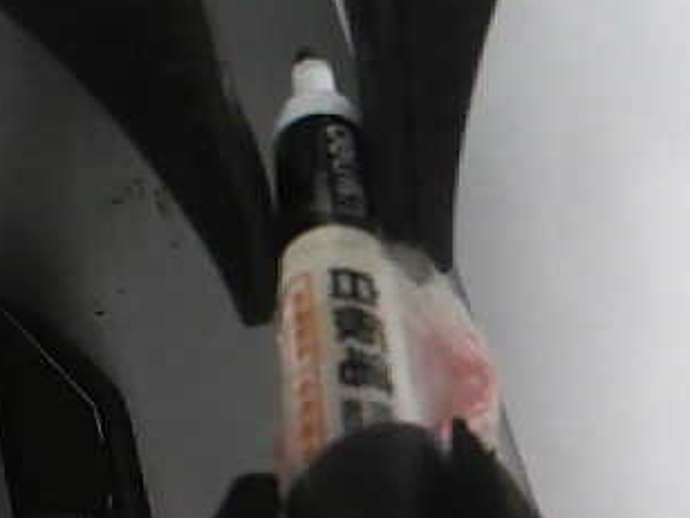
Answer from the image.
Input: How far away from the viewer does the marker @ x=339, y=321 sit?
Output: 136 millimeters
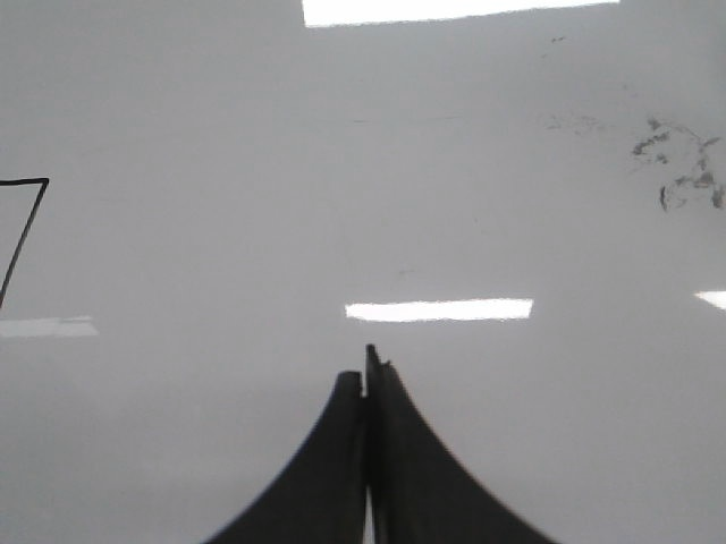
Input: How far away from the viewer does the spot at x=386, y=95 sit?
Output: 361 millimeters
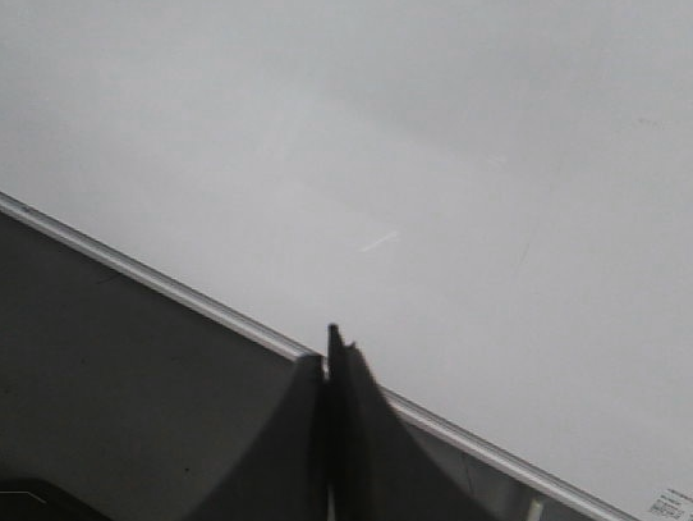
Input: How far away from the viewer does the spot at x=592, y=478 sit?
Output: 440 millimeters
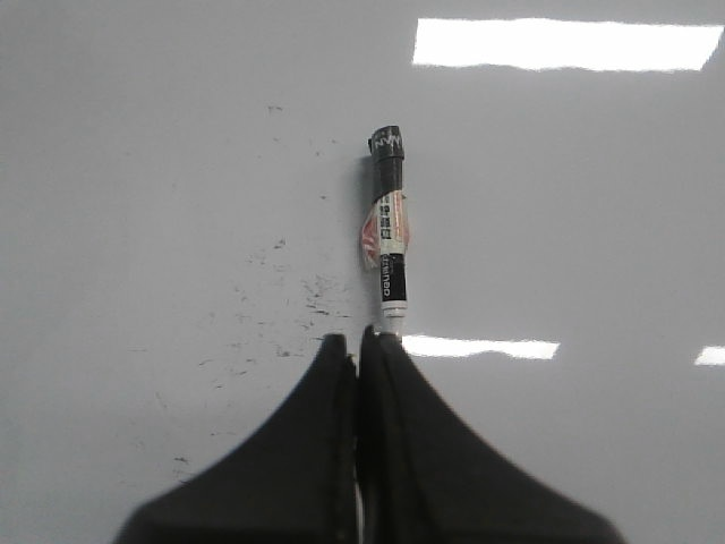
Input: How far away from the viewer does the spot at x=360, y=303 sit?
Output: 342 millimeters
